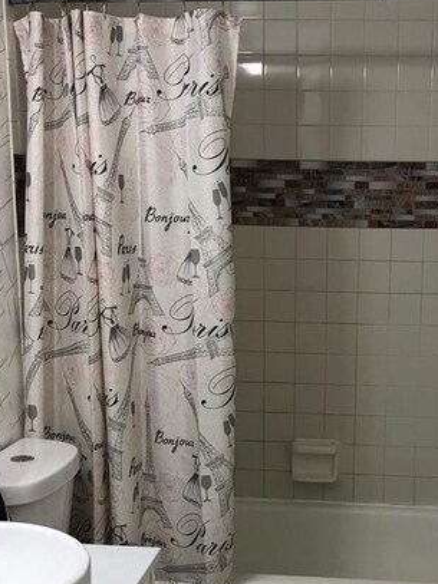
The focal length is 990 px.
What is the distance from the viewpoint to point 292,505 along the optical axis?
11.8 feet

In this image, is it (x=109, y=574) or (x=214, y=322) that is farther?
(x=214, y=322)

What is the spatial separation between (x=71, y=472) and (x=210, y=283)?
615 mm

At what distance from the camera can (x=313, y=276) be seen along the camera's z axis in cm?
353

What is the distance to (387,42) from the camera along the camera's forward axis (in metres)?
3.41

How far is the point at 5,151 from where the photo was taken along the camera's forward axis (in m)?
2.72

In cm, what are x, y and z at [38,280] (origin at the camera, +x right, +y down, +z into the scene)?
(-48, -3, 273)

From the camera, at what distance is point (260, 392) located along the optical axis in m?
3.64

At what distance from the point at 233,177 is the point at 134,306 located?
3.09ft

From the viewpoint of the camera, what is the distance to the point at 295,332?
3573 mm

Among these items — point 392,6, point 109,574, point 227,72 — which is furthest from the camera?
point 392,6

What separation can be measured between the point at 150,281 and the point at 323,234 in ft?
3.19

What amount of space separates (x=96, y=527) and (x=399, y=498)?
1290 mm

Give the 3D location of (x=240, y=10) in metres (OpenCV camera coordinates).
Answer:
(0.08, -0.94, 3.47)

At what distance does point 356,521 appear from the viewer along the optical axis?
11.6 ft

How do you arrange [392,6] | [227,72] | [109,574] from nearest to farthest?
[109,574], [227,72], [392,6]

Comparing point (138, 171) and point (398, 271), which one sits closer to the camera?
point (138, 171)

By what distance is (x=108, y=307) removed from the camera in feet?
8.90

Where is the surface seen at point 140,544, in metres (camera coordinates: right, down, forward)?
(-0.23, 0.73, 2.83)

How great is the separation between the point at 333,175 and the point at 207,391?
1121 millimetres

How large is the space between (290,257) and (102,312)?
101cm

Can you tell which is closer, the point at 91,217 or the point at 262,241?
the point at 91,217

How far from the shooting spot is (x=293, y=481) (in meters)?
3.62
